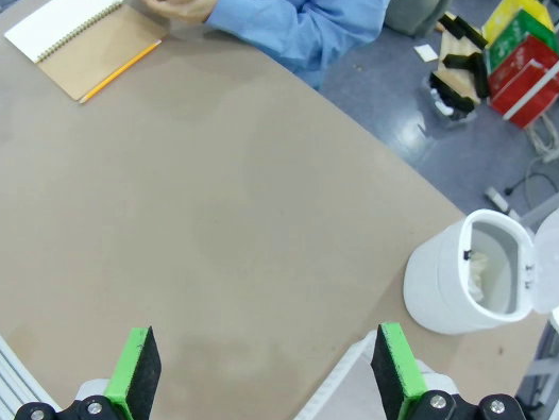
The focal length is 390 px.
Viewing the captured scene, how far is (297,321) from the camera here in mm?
473

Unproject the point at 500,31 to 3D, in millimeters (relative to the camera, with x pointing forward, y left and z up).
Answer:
(2105, -1475, 1209)

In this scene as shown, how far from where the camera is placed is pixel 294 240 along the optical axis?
0.515 m

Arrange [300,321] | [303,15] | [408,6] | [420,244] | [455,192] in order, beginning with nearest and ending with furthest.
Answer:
[300,321] < [420,244] < [303,15] < [455,192] < [408,6]

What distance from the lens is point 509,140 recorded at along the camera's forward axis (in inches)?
74.98

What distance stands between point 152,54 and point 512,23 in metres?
2.324

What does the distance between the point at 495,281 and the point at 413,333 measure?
5.49 inches

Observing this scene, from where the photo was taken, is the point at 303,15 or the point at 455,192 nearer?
the point at 303,15

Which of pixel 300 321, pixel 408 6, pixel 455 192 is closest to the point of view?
pixel 300 321

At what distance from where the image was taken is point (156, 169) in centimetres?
51.9

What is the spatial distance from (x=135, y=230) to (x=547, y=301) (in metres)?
0.514

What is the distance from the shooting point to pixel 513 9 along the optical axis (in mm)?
1978

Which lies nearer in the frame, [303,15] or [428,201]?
[428,201]

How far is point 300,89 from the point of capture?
614 mm

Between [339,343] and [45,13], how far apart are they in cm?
79.6

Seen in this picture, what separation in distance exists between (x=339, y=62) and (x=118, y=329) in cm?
177.4

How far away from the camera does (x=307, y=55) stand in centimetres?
65.5

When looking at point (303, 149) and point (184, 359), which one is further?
point (303, 149)

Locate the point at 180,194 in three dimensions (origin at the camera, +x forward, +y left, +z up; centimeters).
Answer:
(51.2, 13.4, 2.2)

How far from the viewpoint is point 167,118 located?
1.813 feet

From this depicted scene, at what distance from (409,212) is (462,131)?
5.081ft

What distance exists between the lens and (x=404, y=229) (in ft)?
1.804

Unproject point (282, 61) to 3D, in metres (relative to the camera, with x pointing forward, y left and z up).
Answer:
(0.667, -0.005, 0.270)
